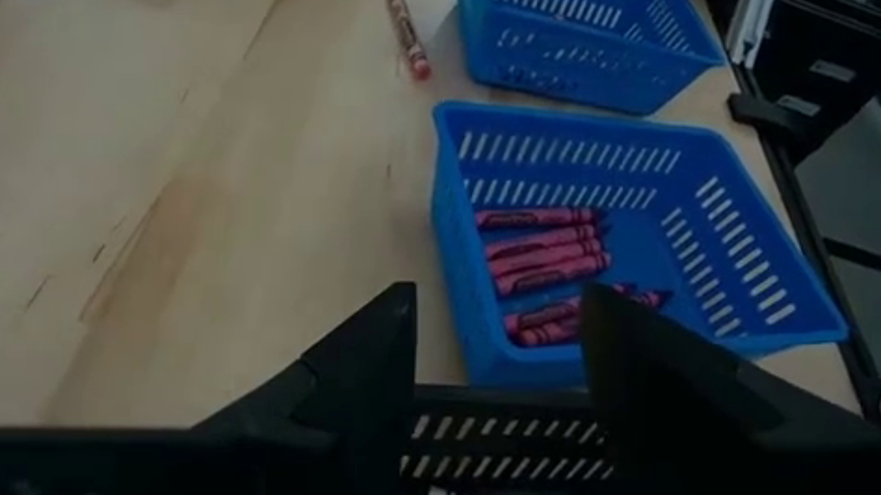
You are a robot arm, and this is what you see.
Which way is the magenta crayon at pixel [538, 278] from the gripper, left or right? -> right
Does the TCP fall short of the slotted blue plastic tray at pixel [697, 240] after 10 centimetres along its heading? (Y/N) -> Y
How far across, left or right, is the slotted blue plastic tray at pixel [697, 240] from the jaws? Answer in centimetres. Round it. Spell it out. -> right: eleven centimetres
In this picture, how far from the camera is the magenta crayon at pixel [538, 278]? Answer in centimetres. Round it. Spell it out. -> twenty-seven centimetres
